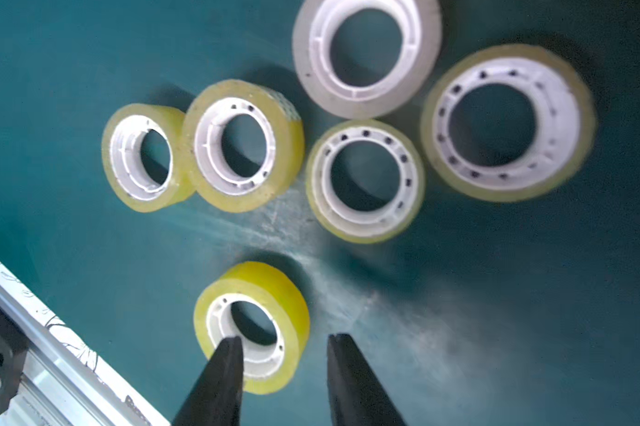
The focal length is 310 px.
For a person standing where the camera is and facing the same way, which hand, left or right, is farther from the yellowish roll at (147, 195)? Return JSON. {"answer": "right"}
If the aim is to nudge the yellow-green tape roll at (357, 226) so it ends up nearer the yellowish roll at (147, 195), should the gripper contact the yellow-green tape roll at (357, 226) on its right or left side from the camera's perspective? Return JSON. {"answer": "right"}
